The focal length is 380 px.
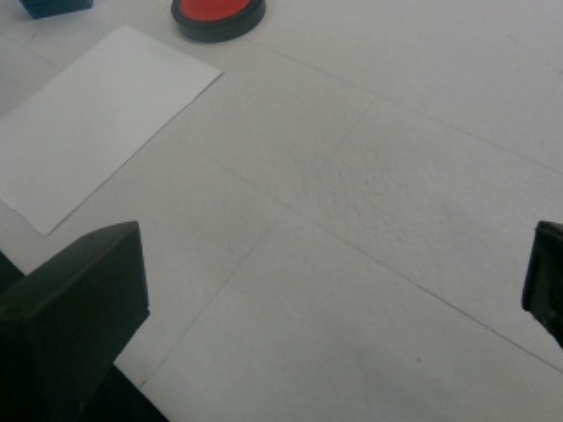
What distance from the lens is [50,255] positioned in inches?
8.17

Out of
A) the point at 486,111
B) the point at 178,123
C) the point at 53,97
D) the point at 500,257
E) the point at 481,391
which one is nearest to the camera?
the point at 481,391

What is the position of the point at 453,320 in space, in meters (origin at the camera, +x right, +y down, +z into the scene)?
(0.074, 0.048, 0.162)

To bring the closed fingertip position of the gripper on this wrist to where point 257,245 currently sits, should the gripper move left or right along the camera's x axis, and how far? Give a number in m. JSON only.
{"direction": "left", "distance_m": 0.026}

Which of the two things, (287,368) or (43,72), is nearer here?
(287,368)

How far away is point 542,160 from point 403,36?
0.396ft

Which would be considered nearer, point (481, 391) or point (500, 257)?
point (481, 391)

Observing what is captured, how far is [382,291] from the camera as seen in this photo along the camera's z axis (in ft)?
0.568

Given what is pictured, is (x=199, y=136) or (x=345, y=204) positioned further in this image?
(x=199, y=136)

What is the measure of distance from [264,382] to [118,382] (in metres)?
0.065

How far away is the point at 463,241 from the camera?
0.178 meters

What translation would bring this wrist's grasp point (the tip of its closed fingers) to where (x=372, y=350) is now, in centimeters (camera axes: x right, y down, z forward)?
(2.5, 5.3, 5.0)

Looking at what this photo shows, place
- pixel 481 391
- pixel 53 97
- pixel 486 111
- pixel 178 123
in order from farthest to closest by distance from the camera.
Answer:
pixel 53 97
pixel 178 123
pixel 486 111
pixel 481 391

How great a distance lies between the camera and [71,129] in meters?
0.251

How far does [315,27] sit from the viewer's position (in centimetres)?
26.7

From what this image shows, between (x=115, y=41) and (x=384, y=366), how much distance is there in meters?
0.287

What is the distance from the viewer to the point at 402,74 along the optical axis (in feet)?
0.769

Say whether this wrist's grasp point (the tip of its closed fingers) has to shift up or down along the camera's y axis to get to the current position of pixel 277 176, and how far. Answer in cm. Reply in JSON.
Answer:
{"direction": "up", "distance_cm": 2.5}

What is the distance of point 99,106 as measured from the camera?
258 millimetres

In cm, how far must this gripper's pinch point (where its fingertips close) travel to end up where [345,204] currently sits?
8.8

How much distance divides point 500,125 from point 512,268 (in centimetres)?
8.4

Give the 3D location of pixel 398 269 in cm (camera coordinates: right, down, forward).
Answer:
(5.5, 2.8, 17.7)

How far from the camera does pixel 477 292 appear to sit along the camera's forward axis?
166 mm

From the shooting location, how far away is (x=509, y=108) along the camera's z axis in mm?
211

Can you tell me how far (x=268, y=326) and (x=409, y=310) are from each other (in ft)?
0.208

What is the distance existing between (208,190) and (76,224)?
0.247 feet

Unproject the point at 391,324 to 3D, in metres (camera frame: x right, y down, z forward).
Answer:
(0.048, 0.050, 0.166)
